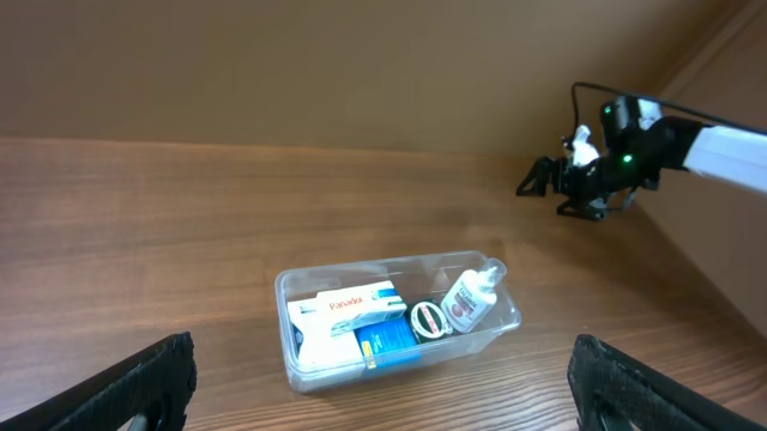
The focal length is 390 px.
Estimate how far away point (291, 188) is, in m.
0.719
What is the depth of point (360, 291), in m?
0.516
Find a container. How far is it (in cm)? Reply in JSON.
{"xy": [424, 274], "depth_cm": 58.2}
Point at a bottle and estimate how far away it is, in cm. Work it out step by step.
Location: (470, 299)
Opposite edges: (459, 277), (490, 307)
Apparent size = sqrt((490 - 459)**2 + (307 - 277)**2) = 43 px
True size ~ 5.8 cm
Depth = focal length * true size / apparent size = 390 * 5.8 / 43 = 52.6 cm
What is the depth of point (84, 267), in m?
0.518
